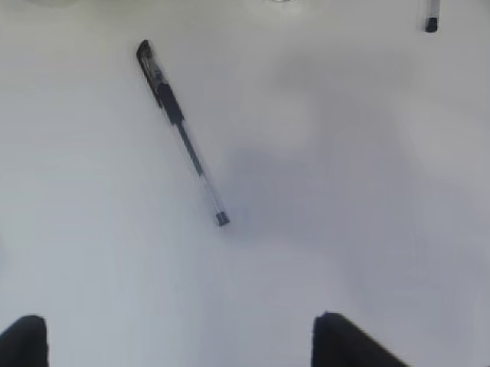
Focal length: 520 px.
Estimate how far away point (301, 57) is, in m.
0.401
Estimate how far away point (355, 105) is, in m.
0.394
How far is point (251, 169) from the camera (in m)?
0.380
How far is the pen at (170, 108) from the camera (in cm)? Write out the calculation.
Actual size: about 15.0 cm
Opposite edges: (139, 44), (226, 224)
Apparent size = sqrt((226 - 139)^2 + (224 - 44)^2) = 200 px
Depth = focal length * actual size / apparent size = 520 * 15.0 / 200 = 39.0 cm
